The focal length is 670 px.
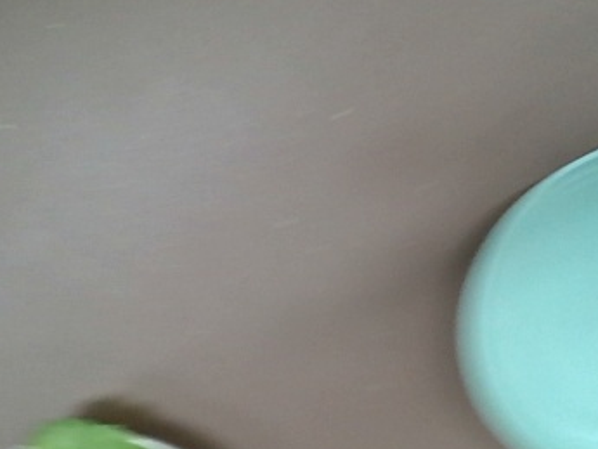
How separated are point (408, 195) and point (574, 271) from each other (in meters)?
0.101

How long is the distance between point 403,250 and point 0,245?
0.246 m

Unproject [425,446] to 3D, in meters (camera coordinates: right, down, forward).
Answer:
(0.078, 0.137, 0.404)

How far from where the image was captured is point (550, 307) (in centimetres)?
37.3

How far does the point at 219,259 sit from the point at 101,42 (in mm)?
139

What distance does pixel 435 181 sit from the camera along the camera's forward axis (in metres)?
0.377

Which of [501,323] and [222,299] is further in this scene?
[222,299]

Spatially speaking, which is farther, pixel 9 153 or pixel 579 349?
pixel 9 153

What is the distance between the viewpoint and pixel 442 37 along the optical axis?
0.364m

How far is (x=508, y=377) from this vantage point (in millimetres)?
374

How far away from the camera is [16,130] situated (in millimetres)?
402

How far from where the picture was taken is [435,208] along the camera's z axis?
379 millimetres

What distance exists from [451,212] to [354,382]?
0.118 metres

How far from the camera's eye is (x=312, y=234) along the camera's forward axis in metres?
0.391

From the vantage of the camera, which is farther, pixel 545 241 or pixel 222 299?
pixel 222 299

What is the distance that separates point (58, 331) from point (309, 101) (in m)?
0.213

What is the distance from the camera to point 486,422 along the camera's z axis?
0.396m

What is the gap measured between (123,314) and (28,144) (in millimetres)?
115

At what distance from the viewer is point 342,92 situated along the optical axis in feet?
1.233

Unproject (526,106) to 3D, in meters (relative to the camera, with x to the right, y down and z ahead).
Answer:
(0.122, -0.063, 0.365)

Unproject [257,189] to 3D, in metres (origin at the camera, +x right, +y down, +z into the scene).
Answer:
(-0.024, -0.019, 0.391)
